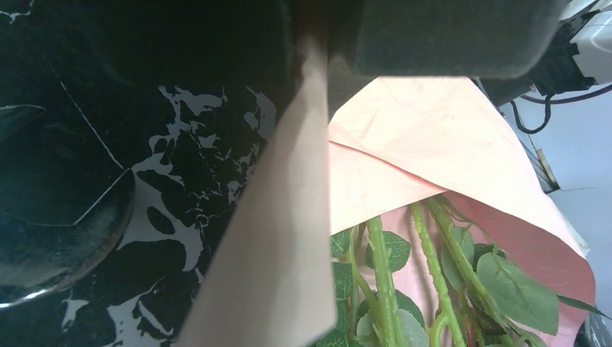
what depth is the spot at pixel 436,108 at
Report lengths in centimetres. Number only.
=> 18.3
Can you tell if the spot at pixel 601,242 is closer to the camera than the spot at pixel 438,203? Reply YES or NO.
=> NO.
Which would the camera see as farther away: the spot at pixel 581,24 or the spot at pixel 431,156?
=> spot at pixel 581,24
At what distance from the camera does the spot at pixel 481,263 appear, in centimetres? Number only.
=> 16.3
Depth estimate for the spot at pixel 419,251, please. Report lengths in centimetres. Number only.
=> 15.7
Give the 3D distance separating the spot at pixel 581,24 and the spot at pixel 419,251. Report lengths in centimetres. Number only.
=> 37.8
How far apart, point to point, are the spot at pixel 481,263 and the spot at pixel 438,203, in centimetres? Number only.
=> 3.7
